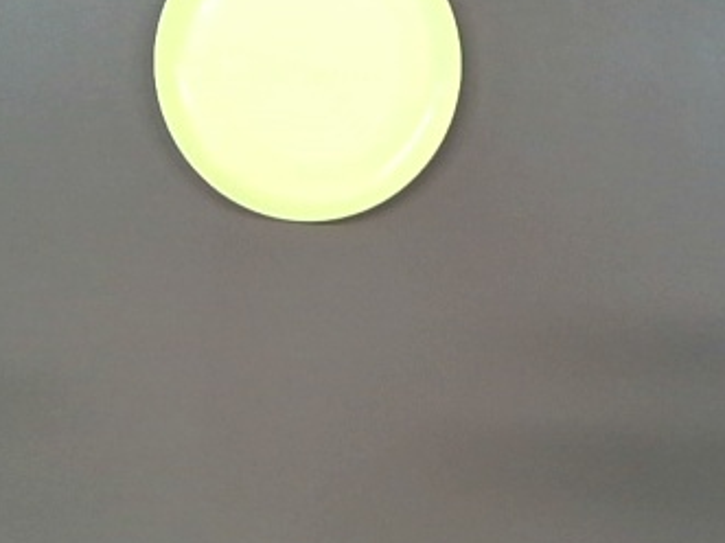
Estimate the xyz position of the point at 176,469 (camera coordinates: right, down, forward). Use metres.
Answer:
(-0.130, 0.138, 0.584)

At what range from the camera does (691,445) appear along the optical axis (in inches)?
22.74

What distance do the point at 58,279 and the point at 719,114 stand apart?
17.29 inches

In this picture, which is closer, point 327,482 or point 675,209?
point 675,209

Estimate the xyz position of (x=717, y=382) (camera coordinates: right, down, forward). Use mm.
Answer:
(238, 74, 569)

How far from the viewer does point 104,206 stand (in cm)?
55.0

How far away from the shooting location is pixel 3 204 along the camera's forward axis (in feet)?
1.805

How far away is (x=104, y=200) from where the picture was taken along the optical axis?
549 millimetres

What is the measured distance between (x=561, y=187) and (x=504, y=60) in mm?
88

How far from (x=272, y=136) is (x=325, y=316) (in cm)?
12.2

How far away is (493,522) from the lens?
0.590m

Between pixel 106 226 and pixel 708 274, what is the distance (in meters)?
0.395

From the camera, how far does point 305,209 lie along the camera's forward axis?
21.34 inches

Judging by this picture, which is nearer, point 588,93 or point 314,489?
point 588,93

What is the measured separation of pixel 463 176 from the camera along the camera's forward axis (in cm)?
54.5

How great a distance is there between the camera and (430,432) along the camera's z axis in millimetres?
578

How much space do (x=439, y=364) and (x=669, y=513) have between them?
19.4 cm

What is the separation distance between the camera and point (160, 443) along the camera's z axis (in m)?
0.580

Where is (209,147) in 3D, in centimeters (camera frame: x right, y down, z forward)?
(-9.7, -7.8, 53.6)

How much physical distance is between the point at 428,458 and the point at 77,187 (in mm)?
296

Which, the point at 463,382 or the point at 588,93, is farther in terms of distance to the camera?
the point at 463,382
